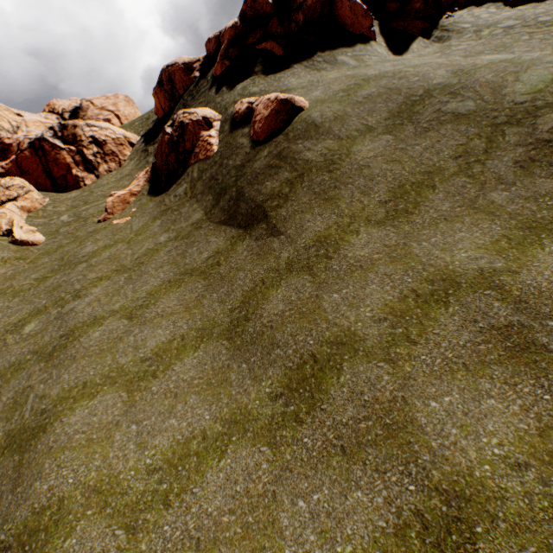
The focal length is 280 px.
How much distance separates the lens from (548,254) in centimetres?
668

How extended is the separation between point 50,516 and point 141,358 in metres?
3.69

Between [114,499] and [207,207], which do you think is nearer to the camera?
[114,499]

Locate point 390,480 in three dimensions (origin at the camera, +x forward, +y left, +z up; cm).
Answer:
(472, -194, -349)

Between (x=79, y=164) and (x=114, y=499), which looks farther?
(x=79, y=164)

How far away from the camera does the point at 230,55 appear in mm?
19953

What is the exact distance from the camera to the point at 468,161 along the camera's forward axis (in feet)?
30.3

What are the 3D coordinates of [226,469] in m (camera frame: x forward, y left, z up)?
(5.56, 1.00, -3.89)

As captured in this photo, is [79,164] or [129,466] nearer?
[129,466]

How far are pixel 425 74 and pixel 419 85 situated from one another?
1.08 meters

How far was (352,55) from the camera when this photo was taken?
689 inches

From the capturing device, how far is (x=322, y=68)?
16625mm

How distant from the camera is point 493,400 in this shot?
5191 millimetres

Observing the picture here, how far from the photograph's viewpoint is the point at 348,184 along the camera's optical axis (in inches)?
390

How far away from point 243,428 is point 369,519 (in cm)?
283

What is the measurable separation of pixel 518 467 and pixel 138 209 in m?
19.3

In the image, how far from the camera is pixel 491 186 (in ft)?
27.7

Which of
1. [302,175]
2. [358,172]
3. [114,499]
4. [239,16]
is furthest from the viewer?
[239,16]

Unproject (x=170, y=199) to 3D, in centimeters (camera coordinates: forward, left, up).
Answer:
(1611, 617, 451)

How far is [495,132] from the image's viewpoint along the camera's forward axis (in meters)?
9.41

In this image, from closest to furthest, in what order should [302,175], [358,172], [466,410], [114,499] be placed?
[466,410], [114,499], [358,172], [302,175]

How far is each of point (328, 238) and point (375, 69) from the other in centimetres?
1217

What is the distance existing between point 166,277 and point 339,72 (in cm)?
1482
